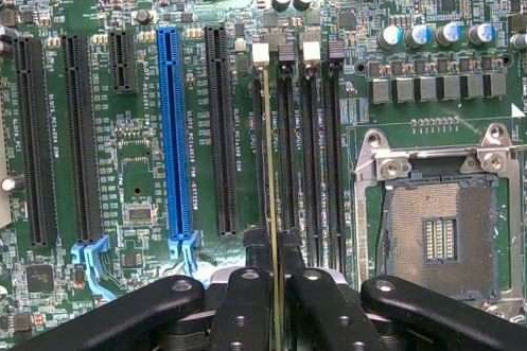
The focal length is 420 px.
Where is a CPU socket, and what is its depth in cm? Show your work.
Position in the image: (437, 232)
Endpoints: (355, 227), (521, 221)
Size in the image = √((521 - 355)² + (227 - 221)²) = 166 px
Actual size ≈ 7.7 cm
Distance = focal length × actual size / size in the image = 420 × 7.7 / 166 = 19.5 cm
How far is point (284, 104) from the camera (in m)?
0.184
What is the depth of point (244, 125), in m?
0.187
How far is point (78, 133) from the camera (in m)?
0.182
